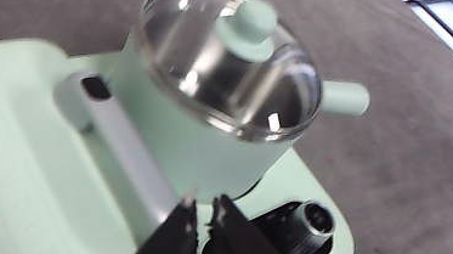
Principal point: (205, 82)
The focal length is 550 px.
Q: Describe the lid's position with the gripper's fingertips as the reference point: three values x, y, z in mm, camera axes x right, y up, z forward.
A: (17, 45, 277)
